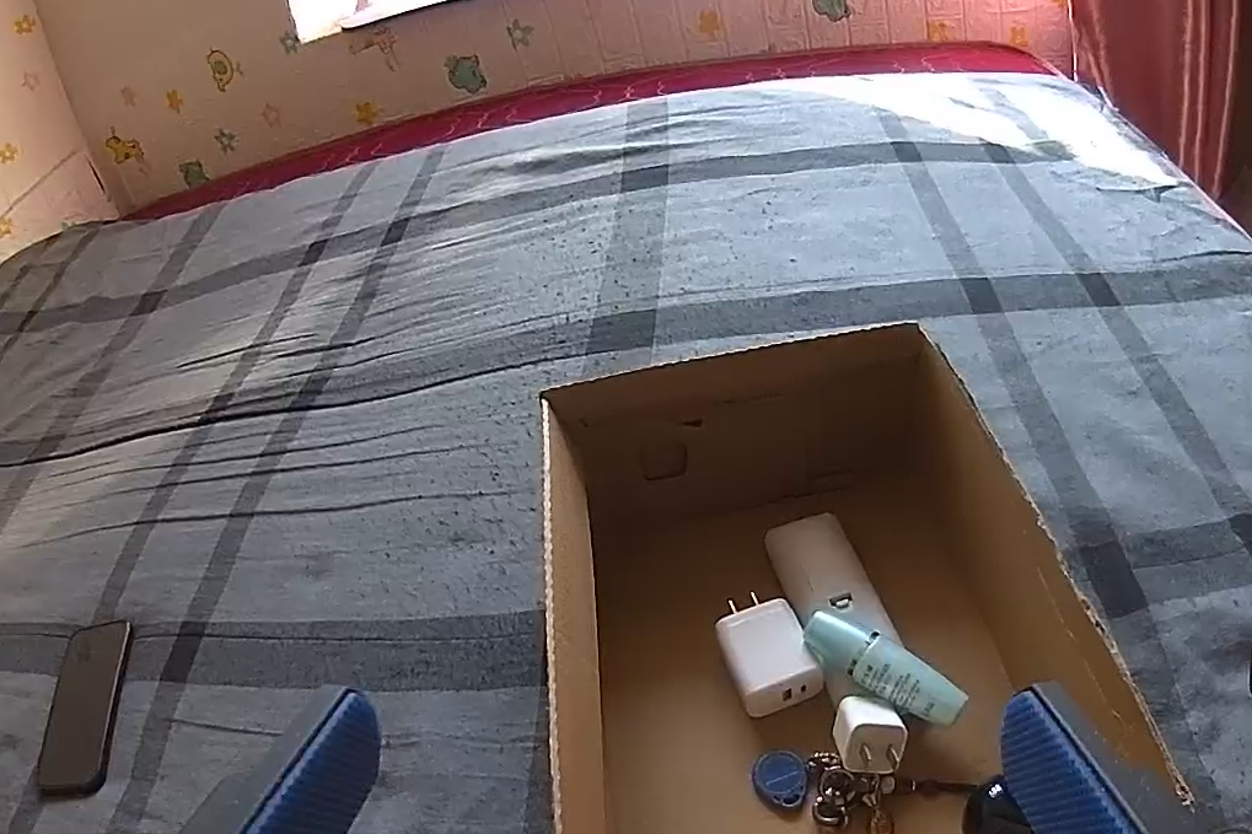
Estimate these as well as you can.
The scene depth at the grey plaid bedcover is 25 inches.
Along the camera's viewing axis, the dark phone is 15 inches out.
From the lens, the small white plug @ (761, 643) is about 15 inches away.
